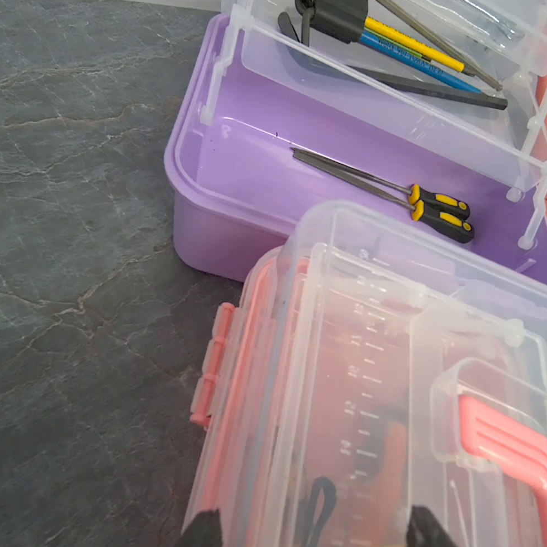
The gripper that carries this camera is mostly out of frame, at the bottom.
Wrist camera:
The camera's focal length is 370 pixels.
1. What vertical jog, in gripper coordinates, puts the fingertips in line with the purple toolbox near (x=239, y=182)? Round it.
For the arm to point straight at the purple toolbox near (x=239, y=182), its up/down shift in gripper coordinates is 5 centimetres up.
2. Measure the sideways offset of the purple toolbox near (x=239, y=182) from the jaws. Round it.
To be in line with the purple toolbox near (x=239, y=182), the fingertips should slide 5 centimetres left.
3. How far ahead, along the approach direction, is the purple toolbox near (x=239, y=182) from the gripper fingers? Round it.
Along the tool axis, the purple toolbox near (x=239, y=182) sits beyond the tool tip by 23 centimetres.
